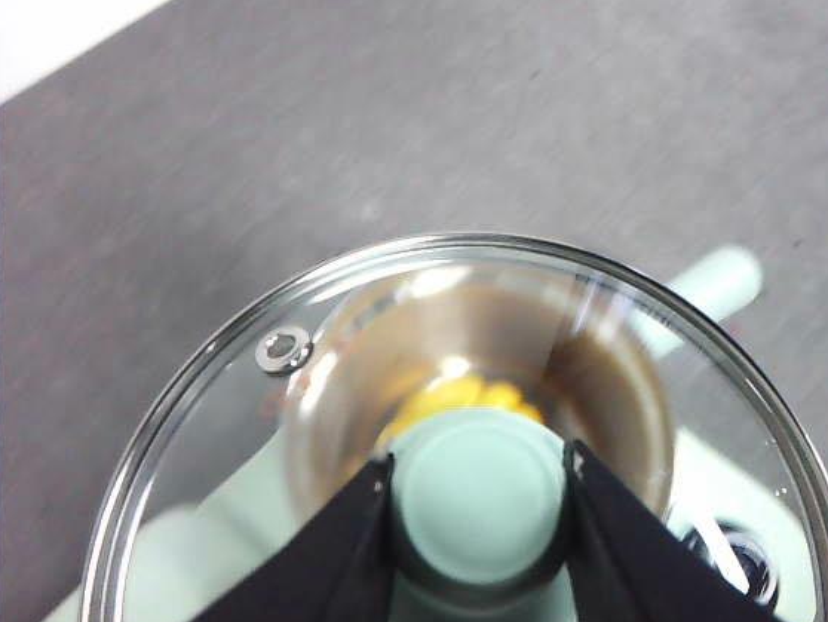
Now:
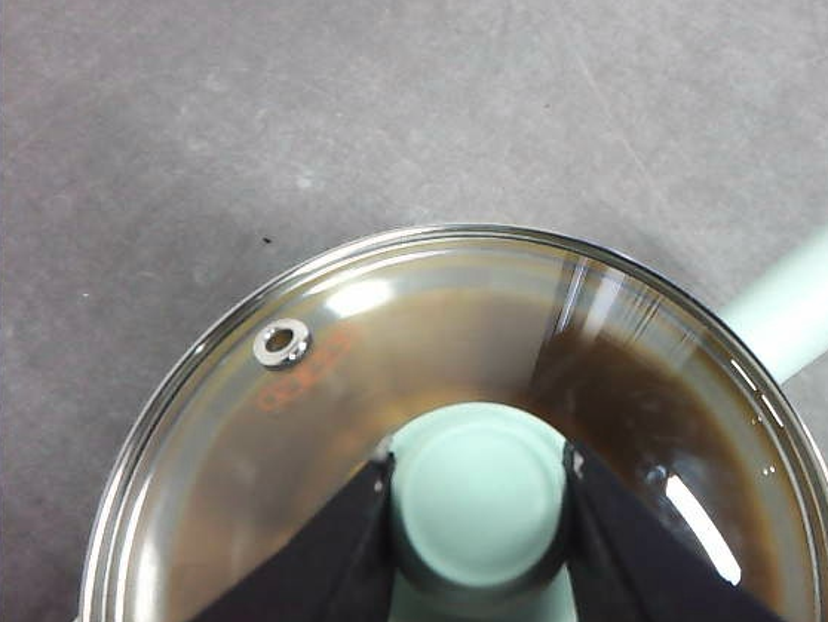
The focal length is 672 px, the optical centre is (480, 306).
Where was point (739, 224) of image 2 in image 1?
[686, 255]
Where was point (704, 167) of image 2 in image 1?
[662, 211]
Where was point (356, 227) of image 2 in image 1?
hidden
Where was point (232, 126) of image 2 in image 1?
[317, 169]
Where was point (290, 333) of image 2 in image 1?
moved
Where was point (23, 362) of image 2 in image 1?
[169, 328]
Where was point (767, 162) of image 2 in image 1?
[711, 210]
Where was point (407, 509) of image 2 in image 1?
moved
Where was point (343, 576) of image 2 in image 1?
on the gripper
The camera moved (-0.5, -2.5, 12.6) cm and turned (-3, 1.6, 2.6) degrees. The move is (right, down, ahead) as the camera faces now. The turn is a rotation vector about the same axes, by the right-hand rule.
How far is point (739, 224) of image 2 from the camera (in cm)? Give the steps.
In image 1: (686, 255)
Lens distortion: small
Corrected for the turn = (686, 255) rotated by (3, -1.6, -2.6) degrees = (663, 211)
Parallax in x = 663 - 739 = -76 px
Pixels from centre = 663 - 480 = 183 px
Depth = (focal length × move right - pixels from centre × move ahead) / parallax = (672 × (-0.5) - 183 × 12.6) / (-76) = (-336 - 2305.8) / (-76) = -2641.8 / (-76) = 34.8 cm
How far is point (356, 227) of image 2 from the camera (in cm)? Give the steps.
In image 1: hidden, so can't triangulate
Depth ≈ 34.2 cm
